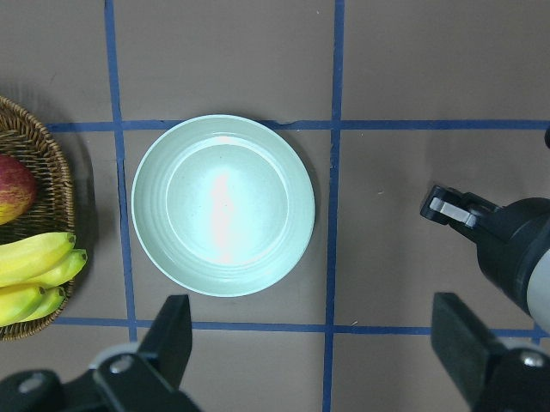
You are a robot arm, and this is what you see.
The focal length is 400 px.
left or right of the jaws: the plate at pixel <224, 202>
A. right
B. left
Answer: B
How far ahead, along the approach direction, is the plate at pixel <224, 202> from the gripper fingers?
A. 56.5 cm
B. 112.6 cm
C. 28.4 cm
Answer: C
